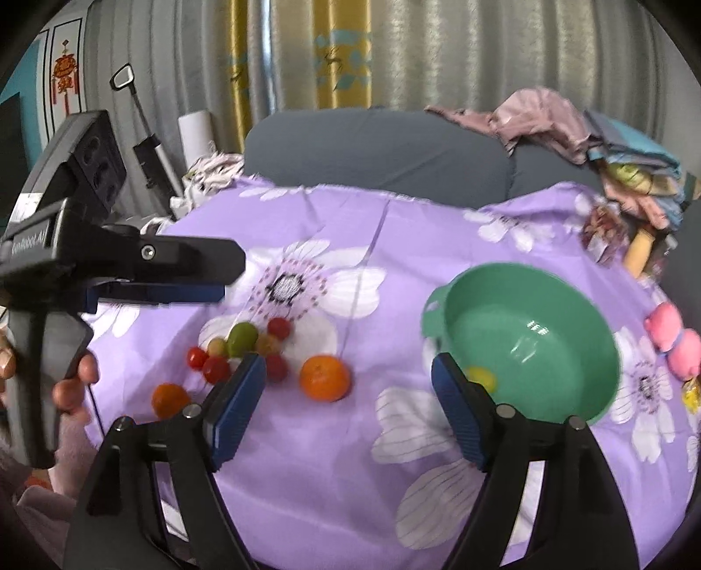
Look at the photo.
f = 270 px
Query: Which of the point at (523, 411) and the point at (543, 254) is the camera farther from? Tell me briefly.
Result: The point at (543, 254), by depth.
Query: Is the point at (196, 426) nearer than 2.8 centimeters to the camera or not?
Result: No
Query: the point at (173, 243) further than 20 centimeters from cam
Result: No
